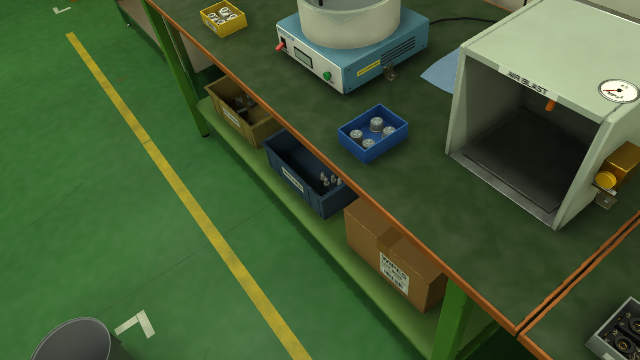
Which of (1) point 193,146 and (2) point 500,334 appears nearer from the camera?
(2) point 500,334

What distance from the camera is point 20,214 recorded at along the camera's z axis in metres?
2.038

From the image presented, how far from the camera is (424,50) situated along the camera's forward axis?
3.794 feet

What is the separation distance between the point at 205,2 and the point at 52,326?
130.3 centimetres

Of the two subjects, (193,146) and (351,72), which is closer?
(351,72)

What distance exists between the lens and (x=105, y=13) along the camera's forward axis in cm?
321.4

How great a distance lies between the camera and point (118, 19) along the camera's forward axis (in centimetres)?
313.3

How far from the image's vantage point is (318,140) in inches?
38.87

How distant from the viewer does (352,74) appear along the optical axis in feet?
3.393

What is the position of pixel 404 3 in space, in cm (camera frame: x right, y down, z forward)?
(25.1, -52.3, 131.7)

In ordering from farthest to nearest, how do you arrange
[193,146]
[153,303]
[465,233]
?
1. [193,146]
2. [153,303]
3. [465,233]

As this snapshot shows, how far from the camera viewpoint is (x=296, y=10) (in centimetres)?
136.2

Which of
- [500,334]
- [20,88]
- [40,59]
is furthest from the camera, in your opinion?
[40,59]

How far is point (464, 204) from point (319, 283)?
3.014 ft

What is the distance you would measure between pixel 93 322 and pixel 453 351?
1.067m

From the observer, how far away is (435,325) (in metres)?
1.290

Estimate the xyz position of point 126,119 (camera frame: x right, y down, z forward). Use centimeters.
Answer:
(-104.4, -32.6, 239.6)

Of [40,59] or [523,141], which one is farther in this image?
[40,59]

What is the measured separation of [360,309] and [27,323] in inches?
49.34

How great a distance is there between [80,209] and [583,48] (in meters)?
2.029

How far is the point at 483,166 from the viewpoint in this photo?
872 mm

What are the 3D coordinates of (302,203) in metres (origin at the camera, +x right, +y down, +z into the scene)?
(-0.064, 0.086, 1.633)

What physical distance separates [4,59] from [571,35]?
11.195 ft
